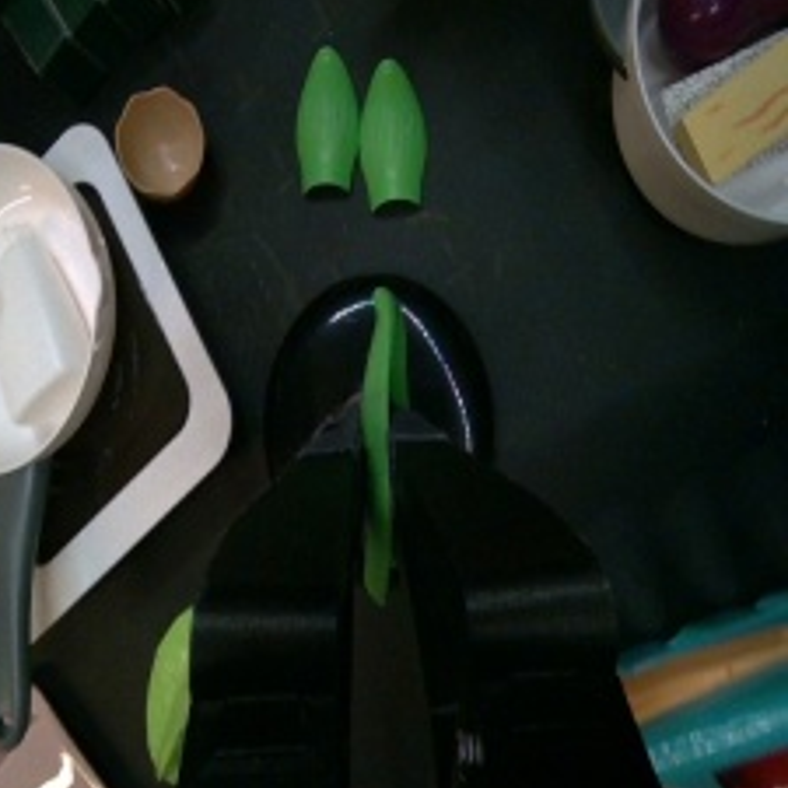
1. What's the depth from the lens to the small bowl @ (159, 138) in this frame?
Somewhere near 29.5 centimeters.
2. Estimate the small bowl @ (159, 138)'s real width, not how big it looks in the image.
Approximately 4.5 centimeters.
